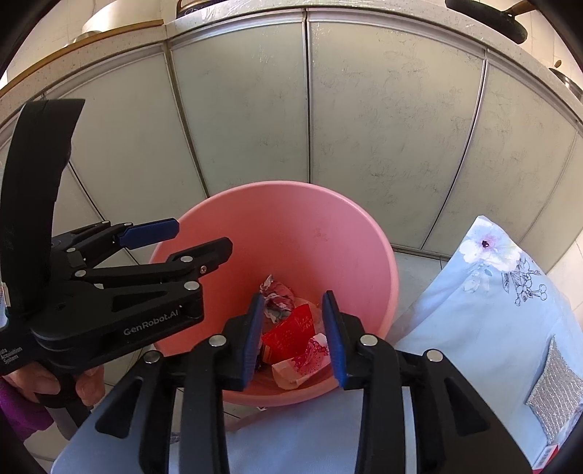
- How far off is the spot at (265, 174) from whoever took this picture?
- 64.8 cm.
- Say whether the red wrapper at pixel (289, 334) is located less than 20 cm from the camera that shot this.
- No.
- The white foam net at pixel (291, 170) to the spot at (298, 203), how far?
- No white foam net in view.
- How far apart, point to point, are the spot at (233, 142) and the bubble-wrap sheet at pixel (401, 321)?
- Not in view.
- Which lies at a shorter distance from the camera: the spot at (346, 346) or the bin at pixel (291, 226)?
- The spot at (346, 346).
